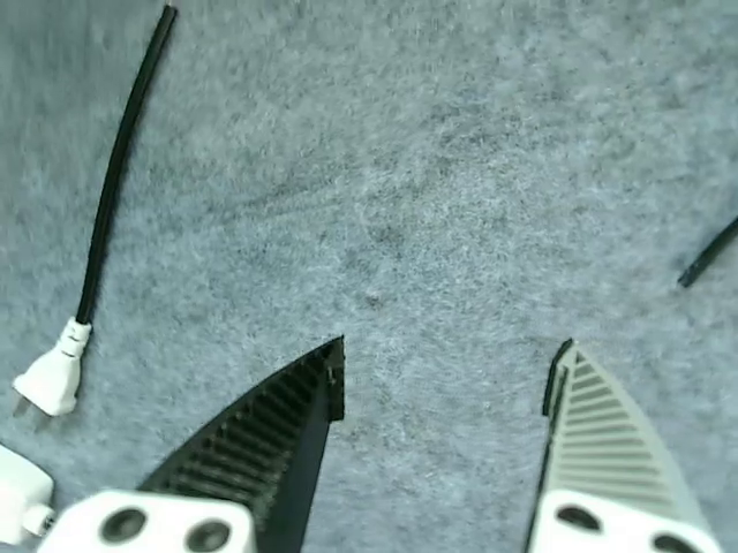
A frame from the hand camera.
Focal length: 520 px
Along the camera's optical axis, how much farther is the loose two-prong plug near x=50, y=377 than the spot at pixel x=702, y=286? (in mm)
About 45mm

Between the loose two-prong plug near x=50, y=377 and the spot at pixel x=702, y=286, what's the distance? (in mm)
About 232mm

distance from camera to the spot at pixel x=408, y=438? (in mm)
About 185mm

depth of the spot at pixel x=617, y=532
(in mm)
About 72mm

